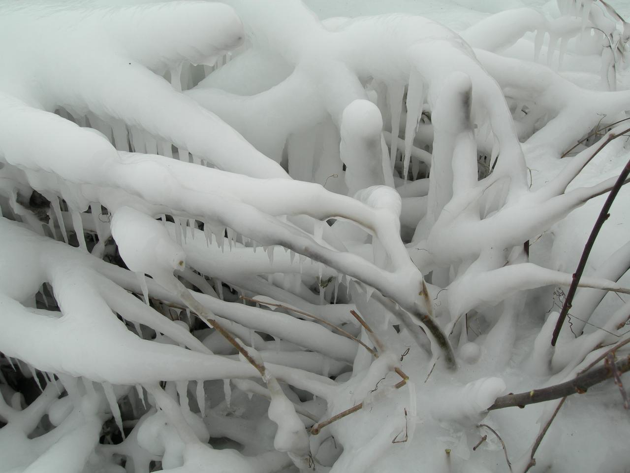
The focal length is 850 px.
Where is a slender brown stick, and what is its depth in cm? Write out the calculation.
Location: (315, 319)
Endpoints: (240, 295), (378, 355)
Span in pixels = √((378 - 240)² + (355 - 295)²) = 150 px
Physical span ≈ 29.2 cm
Distance from the camera = focal length × physical span / span in pixels = 850 × 29.2 / 150 = 165.5 cm
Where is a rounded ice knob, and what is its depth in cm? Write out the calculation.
Location: (145, 243)
Endpoints: (114, 214), (173, 269)
Span in pixels = √((173 - 114)² + (269 - 214)²) = 81 px
Physical span ≈ 13.8 cm
Distance from the camera = focal length × physical span / span in pixels = 850 × 13.8 / 81 = 144.8 cm
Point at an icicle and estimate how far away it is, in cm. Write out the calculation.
Location: (413, 115)
Endpoints: (405, 180), (418, 72)
Span in pixels = √((418 - 405)² + (180 - 72)²) = 109 px
Physical span ≈ 23.1 cm
Distance from the camera = focal length × physical span / span in pixels = 850 × 23.1 / 109 = 180.1 cm
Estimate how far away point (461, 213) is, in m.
1.633
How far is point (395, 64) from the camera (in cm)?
177.2
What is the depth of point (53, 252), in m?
1.813
